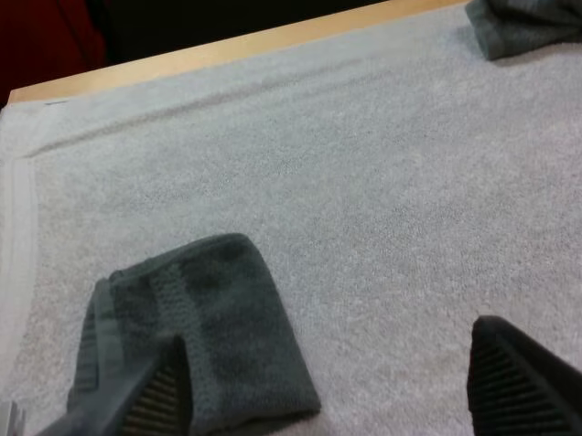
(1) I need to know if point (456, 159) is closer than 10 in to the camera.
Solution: no
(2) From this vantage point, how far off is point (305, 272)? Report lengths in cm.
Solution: 40.1 cm
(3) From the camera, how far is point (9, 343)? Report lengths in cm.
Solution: 39.3 cm
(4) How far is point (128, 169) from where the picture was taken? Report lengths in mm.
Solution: 518 mm
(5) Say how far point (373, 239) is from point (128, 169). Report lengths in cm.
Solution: 24.2 cm
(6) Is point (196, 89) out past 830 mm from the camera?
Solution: no
